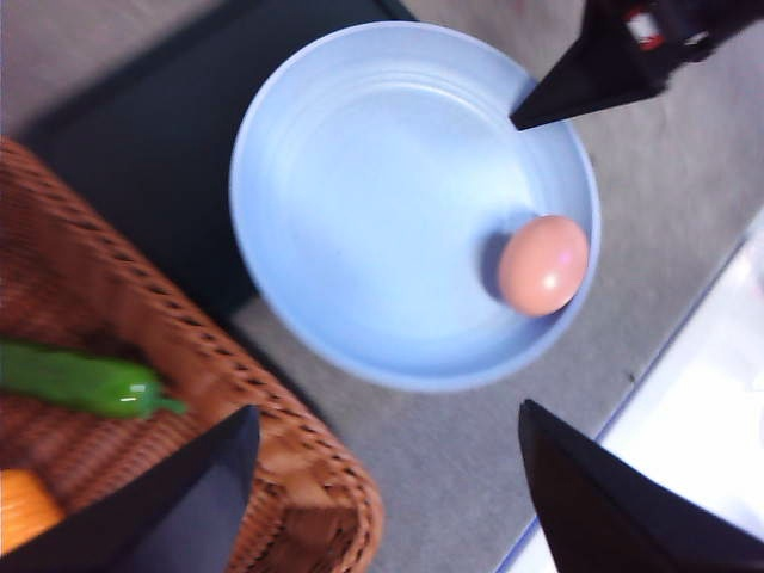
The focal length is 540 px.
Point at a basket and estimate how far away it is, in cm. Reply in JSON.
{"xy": [80, 289], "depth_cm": 30.1}
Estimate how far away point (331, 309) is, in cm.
29.8
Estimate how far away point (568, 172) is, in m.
0.326
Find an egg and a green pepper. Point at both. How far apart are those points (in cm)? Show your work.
Egg: pixel (544, 257), depth ≈ 28.3 cm
Green pepper: pixel (104, 387), depth ≈ 26.9 cm
Offset in the image plane ≈ 23.1 cm
Depth offset = 28.3 − 26.9 = 1.4 cm
Straight-line distance = √(offset in the image plane² + depth offset²) = √(23.1² + 1.4²) = 23.1 cm
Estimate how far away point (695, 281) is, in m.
0.423
